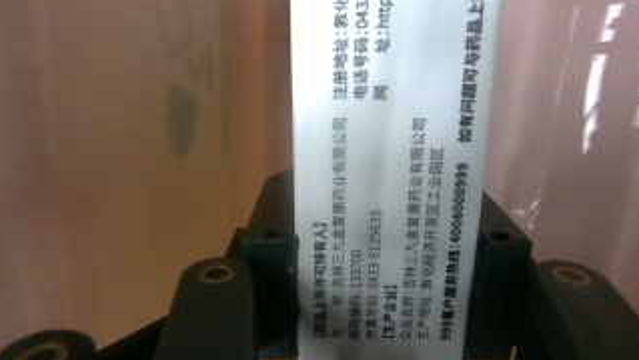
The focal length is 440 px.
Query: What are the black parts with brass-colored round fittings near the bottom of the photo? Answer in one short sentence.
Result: They appear to be parts of the gripper.
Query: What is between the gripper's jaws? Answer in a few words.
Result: A white box with printed text
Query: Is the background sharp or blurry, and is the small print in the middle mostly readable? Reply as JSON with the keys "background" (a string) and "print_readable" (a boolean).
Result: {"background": "blurry", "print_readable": true}
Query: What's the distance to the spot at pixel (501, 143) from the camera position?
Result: Approx. 161 millimeters
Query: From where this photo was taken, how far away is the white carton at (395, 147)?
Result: Approx. 69 millimeters
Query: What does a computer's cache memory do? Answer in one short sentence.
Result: It keeps frequently used data close to the processor so it can be reached quickly.
